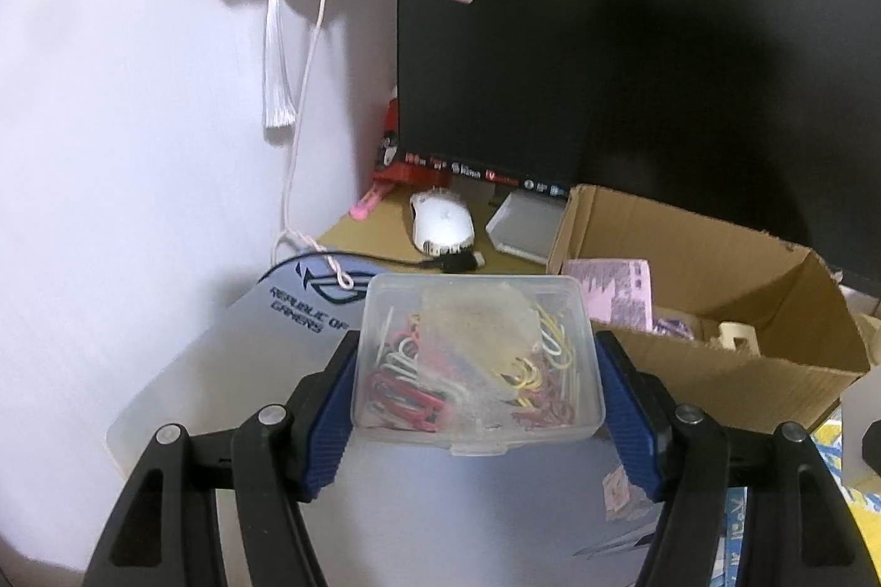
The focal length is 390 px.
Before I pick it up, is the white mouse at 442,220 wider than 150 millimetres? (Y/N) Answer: N.
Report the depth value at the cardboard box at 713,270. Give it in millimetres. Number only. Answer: 298
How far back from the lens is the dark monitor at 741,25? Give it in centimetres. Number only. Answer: 19.1
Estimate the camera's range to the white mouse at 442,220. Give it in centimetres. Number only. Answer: 39.2
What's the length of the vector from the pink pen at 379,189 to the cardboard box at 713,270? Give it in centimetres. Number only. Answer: 39.2
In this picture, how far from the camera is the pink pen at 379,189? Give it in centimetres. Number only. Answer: 48.1
